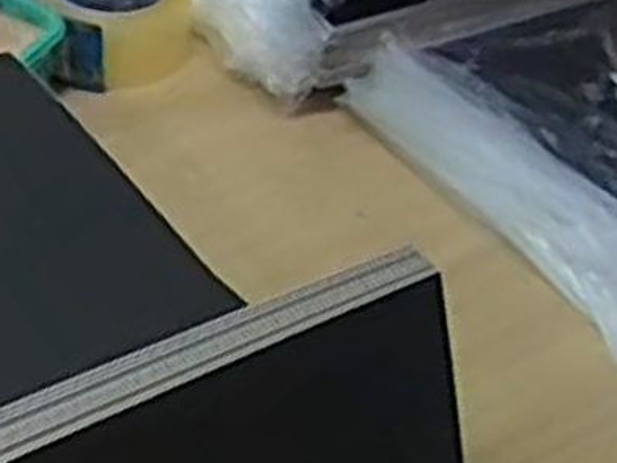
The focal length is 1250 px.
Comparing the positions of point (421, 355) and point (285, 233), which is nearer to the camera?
point (421, 355)

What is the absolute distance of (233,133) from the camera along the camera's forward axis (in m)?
0.865

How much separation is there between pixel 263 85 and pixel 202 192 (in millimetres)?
103

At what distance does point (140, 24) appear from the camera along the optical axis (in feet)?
3.018

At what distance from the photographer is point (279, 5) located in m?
0.827

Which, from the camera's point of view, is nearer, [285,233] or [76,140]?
[76,140]

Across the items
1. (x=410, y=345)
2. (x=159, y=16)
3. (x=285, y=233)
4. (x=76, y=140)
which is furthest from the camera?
(x=159, y=16)

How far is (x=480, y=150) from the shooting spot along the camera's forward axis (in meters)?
0.798

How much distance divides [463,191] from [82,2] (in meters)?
0.306

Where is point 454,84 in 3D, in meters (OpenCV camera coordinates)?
(0.094, -0.096, 0.816)

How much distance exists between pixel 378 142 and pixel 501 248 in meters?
0.125

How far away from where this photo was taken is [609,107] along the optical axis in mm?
799

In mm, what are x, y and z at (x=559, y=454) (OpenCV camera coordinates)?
(138, 122, 696)

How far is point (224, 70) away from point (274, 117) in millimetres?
60

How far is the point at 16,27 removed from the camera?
866 mm

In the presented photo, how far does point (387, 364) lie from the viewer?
0.501m

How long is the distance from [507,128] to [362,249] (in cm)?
12.4

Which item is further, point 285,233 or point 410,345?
point 285,233

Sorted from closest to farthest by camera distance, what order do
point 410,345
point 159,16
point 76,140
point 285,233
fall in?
point 410,345, point 76,140, point 285,233, point 159,16

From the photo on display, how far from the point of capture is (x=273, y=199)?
0.809 meters

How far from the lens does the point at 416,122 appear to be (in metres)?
0.837

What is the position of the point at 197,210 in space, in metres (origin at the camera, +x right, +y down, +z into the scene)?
(-0.072, -0.014, 0.811)

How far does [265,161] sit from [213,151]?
3.6 centimetres
